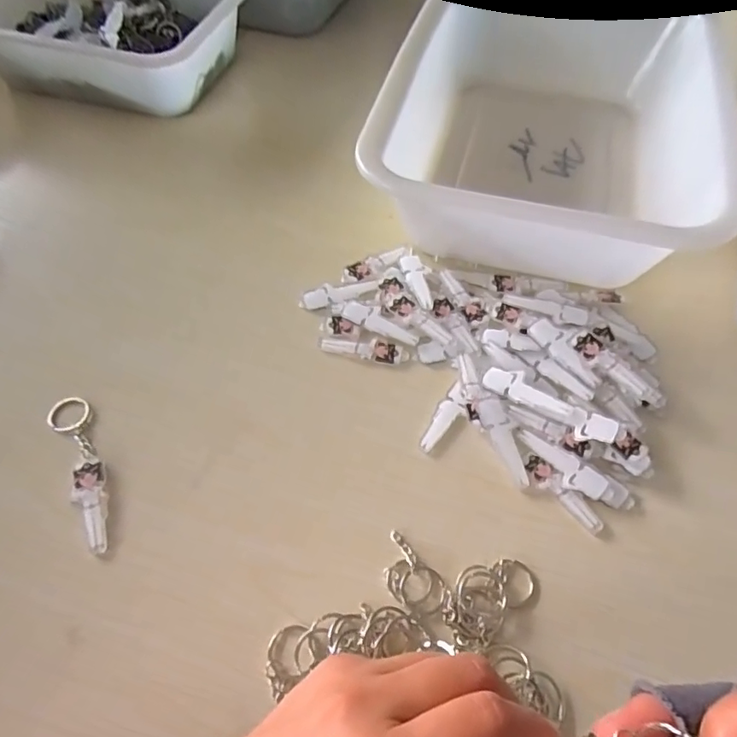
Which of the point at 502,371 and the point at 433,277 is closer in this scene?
the point at 502,371

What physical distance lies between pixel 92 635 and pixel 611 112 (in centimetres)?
59.7

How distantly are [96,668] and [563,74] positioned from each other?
64.3 cm

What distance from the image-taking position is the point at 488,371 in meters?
0.34

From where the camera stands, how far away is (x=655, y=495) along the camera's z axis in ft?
0.96

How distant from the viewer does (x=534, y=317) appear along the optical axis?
0.36m

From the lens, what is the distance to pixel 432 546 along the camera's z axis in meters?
0.28

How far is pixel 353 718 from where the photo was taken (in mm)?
149

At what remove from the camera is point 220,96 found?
0.58 meters

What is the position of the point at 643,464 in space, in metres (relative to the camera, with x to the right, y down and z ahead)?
(0.161, 0.057, 0.296)

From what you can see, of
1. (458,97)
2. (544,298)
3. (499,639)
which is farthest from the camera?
(458,97)

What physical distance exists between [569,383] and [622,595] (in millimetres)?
129

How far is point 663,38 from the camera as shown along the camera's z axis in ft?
1.61

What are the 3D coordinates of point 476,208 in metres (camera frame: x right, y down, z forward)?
(0.076, -0.109, 0.371)

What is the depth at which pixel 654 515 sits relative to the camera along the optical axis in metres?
0.29

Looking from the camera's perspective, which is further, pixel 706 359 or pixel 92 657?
pixel 706 359

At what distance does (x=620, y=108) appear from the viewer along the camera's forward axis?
1.720 feet

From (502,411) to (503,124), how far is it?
32.8 cm

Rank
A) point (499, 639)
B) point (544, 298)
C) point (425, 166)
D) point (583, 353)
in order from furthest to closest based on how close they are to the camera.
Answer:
1. point (425, 166)
2. point (544, 298)
3. point (583, 353)
4. point (499, 639)

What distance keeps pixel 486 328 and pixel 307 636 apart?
229 mm

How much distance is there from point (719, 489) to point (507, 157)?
13.07 inches

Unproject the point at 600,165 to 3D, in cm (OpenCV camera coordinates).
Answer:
(20.8, -17.8, 47.6)

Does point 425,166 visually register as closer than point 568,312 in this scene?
No
